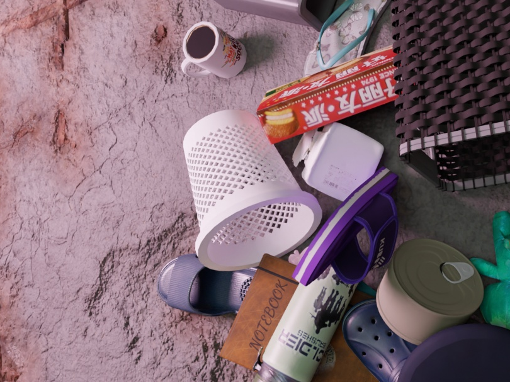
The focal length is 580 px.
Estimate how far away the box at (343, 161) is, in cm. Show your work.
Edge pixels: (300, 138), (371, 175)
Real span ~ 12.8 cm
Span in pixels = sqrt((371 - 300)**2 + (175 - 138)**2) = 80 px
Depth = focal length * real span / span in pixels = 580 * 12.8 / 80 = 92.8 cm
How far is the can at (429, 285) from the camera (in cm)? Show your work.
Edge pixels: (376, 291), (484, 291)
Real span ~ 14.5 cm
Span in pixels = 484 - 376 = 108 px
Depth = focal length * real span / span in pixels = 580 * 14.5 / 108 = 77.9 cm
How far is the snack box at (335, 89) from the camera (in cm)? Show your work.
Edge pixels: (259, 120), (394, 72)
Real span ~ 21.8 cm
Span in pixels = sqrt((394 - 259)**2 + (120 - 72)**2) = 143 px
Depth = focal length * real span / span in pixels = 580 * 21.8 / 143 = 88.4 cm
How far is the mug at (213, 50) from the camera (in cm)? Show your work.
Edge pixels: (182, 49), (245, 49)
Real span ~ 11.3 cm
Span in pixels = 245 - 182 = 63 px
Depth = focal length * real span / span in pixels = 580 * 11.3 / 63 = 104.0 cm
